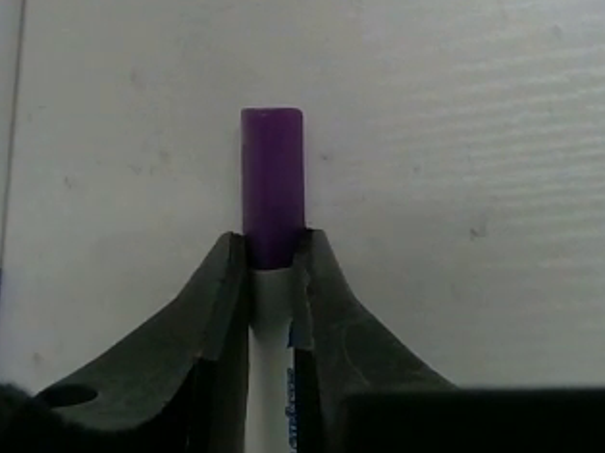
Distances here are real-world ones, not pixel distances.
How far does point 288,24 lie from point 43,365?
0.317 feet

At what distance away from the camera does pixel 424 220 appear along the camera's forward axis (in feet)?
0.522

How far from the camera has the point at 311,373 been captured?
8.5 centimetres

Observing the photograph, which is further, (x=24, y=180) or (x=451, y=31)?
(x=24, y=180)

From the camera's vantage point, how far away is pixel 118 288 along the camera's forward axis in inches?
6.84

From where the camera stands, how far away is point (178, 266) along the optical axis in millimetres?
170

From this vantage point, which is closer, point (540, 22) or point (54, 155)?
point (540, 22)

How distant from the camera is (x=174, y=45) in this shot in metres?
0.161

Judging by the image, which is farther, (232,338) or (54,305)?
(54,305)

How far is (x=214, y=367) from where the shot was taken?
0.284 feet

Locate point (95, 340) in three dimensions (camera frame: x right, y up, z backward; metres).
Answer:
(-0.047, -0.026, -0.177)

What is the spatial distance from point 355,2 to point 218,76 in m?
0.033

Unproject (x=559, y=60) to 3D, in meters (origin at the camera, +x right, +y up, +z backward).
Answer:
(0.051, 0.033, -0.148)

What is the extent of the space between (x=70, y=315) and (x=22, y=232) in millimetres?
22

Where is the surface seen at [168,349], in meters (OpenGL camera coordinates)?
(-0.016, -0.014, -0.090)

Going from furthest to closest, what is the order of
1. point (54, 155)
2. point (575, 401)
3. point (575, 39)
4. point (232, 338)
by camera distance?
point (54, 155)
point (575, 39)
point (232, 338)
point (575, 401)

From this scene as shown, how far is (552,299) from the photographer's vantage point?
15.8cm

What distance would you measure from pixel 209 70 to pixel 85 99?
1.14 inches

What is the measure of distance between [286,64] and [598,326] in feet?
0.274

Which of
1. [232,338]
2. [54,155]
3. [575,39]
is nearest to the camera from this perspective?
[232,338]

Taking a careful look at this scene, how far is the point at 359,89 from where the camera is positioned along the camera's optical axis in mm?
156

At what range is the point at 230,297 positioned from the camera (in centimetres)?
11.0
